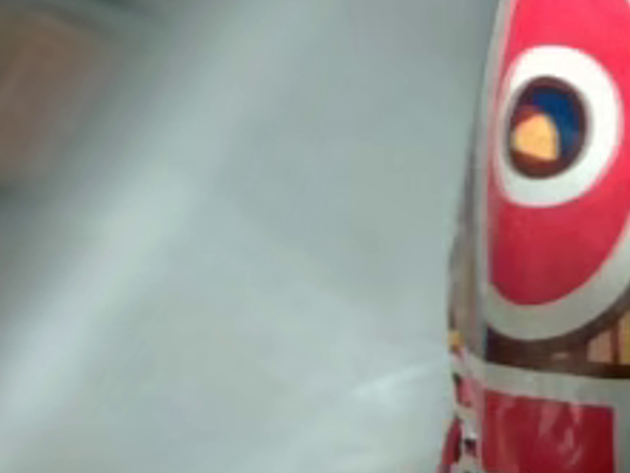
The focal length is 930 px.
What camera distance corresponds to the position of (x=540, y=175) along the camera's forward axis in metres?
0.081

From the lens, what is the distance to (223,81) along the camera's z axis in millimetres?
180

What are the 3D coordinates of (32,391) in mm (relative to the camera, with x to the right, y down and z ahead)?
(-53, 30, 202)

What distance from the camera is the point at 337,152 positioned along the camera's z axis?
0.173 meters

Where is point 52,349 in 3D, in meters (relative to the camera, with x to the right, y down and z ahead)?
(-0.049, 0.022, 0.200)

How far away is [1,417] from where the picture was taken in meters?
0.205

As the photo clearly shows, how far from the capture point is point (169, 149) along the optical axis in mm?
186

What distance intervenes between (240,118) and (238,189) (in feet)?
0.044

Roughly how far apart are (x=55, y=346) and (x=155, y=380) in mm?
22

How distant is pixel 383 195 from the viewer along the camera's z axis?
0.561 feet

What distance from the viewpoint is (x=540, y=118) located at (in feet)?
0.266

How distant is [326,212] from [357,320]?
21 millimetres

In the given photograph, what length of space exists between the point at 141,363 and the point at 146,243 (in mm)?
23

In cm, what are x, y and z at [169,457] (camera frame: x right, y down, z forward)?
(-2.6, 4.3, 19.2)

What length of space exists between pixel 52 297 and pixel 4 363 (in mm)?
17

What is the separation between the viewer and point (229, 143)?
0.594ft

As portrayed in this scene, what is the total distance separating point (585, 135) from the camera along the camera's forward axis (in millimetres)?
79
